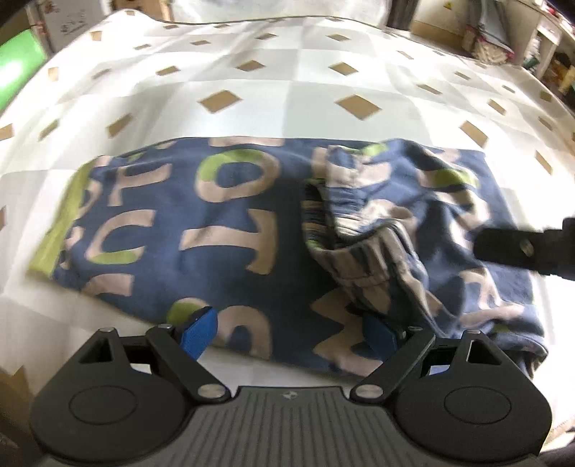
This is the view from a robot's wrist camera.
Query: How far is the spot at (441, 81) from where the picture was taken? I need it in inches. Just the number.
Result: 17
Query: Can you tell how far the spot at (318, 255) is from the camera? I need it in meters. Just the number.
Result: 0.16
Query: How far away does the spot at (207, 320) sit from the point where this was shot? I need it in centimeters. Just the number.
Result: 13
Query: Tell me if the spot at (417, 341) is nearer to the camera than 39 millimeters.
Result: No.
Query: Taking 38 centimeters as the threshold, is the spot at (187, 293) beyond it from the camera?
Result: No.
